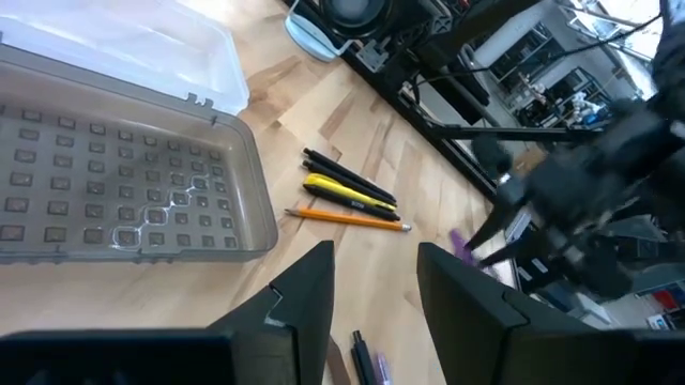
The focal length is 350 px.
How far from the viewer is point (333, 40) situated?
0.624 meters

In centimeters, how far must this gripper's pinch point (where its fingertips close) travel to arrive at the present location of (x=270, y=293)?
4.7

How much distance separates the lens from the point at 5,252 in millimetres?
168

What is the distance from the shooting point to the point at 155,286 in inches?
8.20

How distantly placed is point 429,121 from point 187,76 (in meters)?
0.489

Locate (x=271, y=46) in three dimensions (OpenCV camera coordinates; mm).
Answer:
(-106, -214, 493)

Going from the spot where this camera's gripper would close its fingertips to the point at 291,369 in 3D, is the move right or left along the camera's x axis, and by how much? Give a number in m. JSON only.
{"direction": "left", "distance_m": 0.019}

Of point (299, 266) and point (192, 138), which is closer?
point (299, 266)

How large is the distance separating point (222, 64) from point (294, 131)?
0.104m

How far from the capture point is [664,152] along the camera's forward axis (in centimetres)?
28.2

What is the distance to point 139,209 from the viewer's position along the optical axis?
0.225m

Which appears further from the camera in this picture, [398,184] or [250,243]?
[398,184]

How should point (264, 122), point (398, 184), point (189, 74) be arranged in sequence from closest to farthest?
point (189, 74) → point (264, 122) → point (398, 184)

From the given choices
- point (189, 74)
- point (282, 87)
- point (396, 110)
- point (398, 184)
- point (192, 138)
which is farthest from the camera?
point (396, 110)

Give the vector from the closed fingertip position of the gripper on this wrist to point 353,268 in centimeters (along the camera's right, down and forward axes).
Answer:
(-0.2, 5.1, 22.5)

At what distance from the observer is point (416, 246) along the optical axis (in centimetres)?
43.6

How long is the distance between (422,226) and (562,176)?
21.3cm

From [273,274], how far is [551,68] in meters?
4.673

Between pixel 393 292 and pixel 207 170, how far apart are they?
21.3cm

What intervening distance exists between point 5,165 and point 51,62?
0.266 feet

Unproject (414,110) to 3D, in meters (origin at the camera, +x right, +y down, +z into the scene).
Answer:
(0.138, -0.171, 0.687)

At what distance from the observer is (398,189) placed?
1.621 feet

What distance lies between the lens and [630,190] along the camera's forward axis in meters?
0.283

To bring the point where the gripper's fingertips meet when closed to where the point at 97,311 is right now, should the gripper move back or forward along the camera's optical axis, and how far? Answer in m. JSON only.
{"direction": "forward", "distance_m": 0.073}

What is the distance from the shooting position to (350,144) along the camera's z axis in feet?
1.570

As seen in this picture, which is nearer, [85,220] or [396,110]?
[85,220]

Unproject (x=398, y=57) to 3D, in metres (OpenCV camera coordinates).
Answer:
(0.099, -0.258, 0.639)
